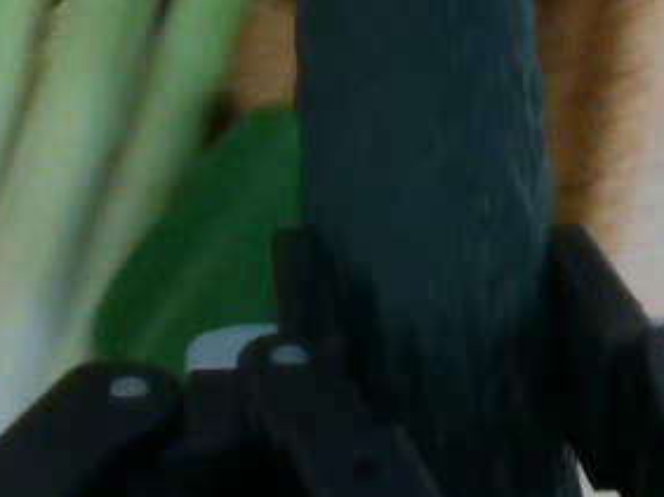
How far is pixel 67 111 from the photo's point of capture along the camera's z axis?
0.358m

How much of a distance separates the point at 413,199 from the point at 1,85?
0.692ft

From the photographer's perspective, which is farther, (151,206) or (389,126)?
(151,206)

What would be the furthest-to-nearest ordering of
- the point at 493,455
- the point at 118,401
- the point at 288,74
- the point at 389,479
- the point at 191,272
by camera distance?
the point at 288,74
the point at 191,272
the point at 493,455
the point at 118,401
the point at 389,479

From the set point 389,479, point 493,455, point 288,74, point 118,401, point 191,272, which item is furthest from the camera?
point 288,74

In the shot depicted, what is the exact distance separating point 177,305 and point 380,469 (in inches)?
8.03

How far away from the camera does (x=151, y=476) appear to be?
140 mm

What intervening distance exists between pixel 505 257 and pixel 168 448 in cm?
5.4

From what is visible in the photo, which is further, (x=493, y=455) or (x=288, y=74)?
(x=288, y=74)

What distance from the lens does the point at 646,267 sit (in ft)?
1.207

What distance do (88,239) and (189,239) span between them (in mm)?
38

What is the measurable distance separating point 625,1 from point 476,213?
0.565ft

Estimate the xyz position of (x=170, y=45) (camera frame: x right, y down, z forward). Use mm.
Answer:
(-42, -53, 369)

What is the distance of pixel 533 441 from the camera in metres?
0.176

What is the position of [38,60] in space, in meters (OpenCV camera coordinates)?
(-0.076, -0.049, 0.364)

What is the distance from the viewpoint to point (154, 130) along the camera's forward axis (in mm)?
364

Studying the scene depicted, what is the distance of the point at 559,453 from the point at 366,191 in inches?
1.54

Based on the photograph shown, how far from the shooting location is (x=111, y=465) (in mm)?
134

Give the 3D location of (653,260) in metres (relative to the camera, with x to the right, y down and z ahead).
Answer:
(0.080, 0.003, 0.368)

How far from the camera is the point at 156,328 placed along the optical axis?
12.83 inches

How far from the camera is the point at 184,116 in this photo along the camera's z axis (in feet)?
1.202

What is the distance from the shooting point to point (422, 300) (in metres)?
0.175

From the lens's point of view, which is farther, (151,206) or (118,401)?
(151,206)
